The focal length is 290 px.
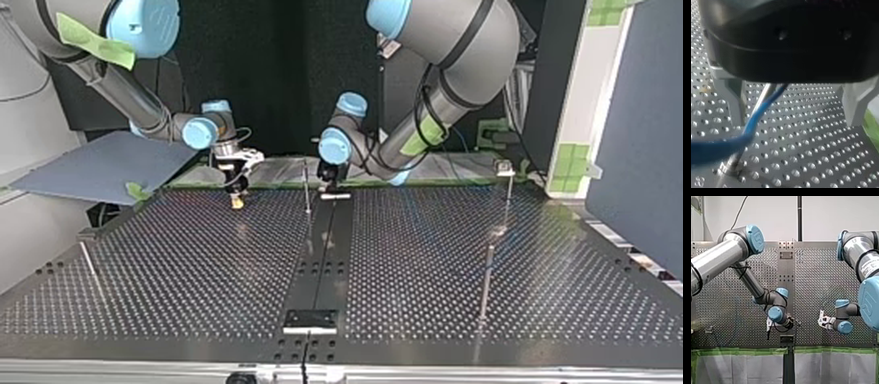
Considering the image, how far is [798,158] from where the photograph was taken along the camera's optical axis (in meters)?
0.283

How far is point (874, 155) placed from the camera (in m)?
0.371

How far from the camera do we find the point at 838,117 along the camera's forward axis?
43.1 cm

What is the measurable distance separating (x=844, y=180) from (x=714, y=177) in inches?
5.39

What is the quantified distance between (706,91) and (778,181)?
5.29 inches

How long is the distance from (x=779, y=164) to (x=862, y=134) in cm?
19.1

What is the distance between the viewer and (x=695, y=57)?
38.6 cm

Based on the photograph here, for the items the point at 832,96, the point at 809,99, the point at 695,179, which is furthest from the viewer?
the point at 832,96

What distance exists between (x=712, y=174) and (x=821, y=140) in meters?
0.162

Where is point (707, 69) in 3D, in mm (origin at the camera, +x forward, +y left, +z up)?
(369, 98, 31)

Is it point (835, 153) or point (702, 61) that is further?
point (702, 61)

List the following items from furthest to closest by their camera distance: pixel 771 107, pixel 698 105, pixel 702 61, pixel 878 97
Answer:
pixel 878 97, pixel 702 61, pixel 771 107, pixel 698 105

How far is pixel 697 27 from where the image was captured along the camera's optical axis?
50.2 centimetres

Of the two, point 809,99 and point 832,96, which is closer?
point 809,99

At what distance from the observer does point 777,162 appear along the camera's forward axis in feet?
0.862

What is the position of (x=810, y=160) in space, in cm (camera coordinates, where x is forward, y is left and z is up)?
(29.0, -2.5, -6.7)

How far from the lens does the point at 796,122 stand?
13.95 inches

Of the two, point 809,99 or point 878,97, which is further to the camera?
point 878,97

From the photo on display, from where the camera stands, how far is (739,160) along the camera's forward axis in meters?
0.240

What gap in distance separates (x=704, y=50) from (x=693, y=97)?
0.145m

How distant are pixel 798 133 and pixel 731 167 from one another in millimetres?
121

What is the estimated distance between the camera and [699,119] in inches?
10.45

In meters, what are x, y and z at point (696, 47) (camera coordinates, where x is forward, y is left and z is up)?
(0.418, 0.128, 0.067)
